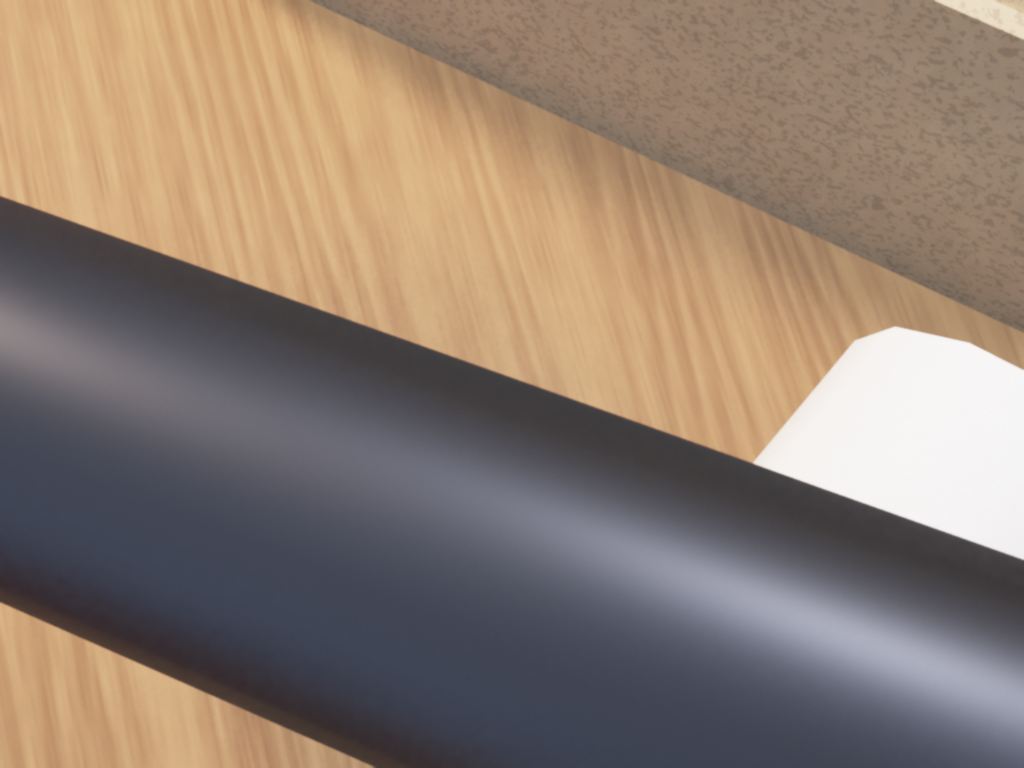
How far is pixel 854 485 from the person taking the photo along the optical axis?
296 mm

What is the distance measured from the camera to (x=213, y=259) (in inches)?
21.16

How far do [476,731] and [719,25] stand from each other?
276 mm

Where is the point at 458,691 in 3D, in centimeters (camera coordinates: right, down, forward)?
(-0.9, 5.1, 22.9)

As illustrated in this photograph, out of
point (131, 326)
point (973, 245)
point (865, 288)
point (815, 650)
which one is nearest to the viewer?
point (815, 650)

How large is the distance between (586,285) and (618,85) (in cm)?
7.7

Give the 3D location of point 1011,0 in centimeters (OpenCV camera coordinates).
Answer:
(20.1, -15.5, 56.1)

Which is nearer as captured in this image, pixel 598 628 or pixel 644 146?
pixel 598 628

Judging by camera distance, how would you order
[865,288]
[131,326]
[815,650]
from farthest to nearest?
[865,288], [131,326], [815,650]

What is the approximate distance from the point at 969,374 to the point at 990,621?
0.305ft

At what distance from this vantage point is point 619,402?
1.709ft

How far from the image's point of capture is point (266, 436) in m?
0.24

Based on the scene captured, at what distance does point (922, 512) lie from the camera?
28.8 centimetres

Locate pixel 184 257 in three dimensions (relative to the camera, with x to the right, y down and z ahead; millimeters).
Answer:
(-127, -49, 538)

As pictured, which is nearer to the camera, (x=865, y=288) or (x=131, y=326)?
(x=131, y=326)

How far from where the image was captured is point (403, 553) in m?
0.23

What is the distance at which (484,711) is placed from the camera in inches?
8.98

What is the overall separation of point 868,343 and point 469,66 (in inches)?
10.48

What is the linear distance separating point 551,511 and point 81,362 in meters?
0.09

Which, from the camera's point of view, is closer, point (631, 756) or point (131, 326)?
point (631, 756)

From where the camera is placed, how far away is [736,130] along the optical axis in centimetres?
49.2

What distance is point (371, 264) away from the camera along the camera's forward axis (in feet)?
1.76

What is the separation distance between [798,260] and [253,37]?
23.5 centimetres
